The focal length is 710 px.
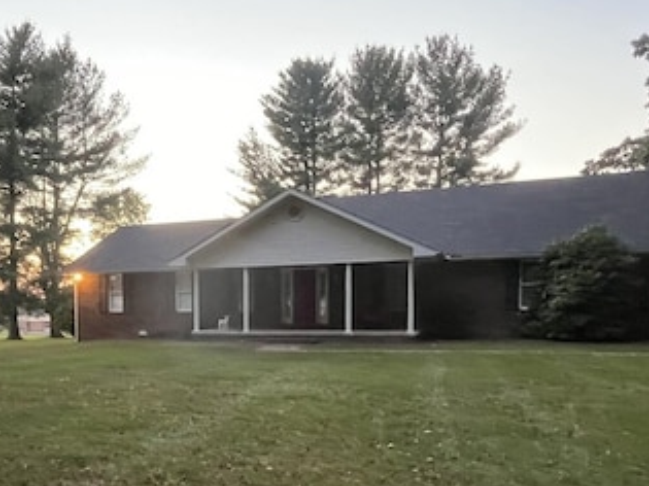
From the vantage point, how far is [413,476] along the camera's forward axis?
5.90 metres

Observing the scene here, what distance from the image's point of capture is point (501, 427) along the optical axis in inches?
322

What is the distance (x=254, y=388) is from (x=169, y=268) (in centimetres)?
1331

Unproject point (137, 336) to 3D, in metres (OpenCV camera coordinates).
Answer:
(-6.56, 3.26, 23.95)

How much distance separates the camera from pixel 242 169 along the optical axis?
144ft

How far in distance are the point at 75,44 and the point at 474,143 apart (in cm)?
2327

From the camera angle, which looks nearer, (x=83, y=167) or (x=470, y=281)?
(x=470, y=281)

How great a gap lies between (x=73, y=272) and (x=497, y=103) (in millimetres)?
28623

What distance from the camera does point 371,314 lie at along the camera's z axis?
22.9 meters

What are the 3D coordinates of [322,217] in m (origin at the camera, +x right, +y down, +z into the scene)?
(-0.15, -0.70, 21.48)

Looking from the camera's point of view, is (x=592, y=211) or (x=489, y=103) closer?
(x=592, y=211)

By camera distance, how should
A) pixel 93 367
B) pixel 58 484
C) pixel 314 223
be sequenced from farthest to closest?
pixel 314 223 → pixel 93 367 → pixel 58 484

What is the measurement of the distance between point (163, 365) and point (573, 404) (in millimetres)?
7722

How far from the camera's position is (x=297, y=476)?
574 centimetres

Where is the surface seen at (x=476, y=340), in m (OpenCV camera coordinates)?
(4.11, 2.79, 20.52)

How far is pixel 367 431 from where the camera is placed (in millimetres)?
7655

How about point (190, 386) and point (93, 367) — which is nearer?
point (190, 386)

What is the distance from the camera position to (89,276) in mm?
24820

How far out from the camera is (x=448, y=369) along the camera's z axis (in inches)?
531

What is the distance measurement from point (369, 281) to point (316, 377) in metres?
11.0

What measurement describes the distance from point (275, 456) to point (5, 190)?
28838mm

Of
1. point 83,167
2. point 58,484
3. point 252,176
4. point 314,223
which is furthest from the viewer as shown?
point 252,176

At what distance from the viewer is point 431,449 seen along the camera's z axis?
690 cm
